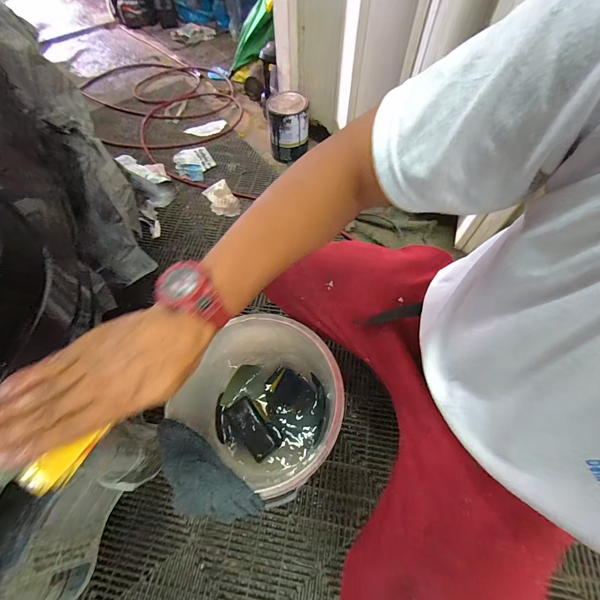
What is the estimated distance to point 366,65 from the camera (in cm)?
102.0

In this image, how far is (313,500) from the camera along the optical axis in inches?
26.93

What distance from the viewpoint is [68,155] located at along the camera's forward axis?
54.1 cm

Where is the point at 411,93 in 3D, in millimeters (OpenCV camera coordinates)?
(89, -164, 237)

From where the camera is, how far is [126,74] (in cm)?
165.4

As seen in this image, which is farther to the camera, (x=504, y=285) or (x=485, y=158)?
(x=504, y=285)

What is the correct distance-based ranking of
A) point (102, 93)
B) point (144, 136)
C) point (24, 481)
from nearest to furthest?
point (24, 481)
point (144, 136)
point (102, 93)

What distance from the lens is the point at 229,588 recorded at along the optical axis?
2.017ft

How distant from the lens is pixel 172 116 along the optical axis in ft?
4.58

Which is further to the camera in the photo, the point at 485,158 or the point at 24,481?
the point at 24,481

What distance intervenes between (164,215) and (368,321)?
947 mm

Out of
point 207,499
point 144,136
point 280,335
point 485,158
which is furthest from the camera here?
point 144,136

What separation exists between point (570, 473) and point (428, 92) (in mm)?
326

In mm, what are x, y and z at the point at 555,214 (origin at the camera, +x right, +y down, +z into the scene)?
(169, -56, 196)

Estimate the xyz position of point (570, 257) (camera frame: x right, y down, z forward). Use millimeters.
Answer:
(181, -28, 198)

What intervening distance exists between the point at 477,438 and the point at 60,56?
2.71 metres

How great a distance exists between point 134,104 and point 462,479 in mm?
1858

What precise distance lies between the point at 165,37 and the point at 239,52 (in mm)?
833

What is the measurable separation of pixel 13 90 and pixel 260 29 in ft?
4.14

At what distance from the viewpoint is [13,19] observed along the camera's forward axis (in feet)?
1.53

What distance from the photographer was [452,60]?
0.22m

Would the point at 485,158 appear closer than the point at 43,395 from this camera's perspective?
Yes

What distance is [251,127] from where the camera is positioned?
139.4cm
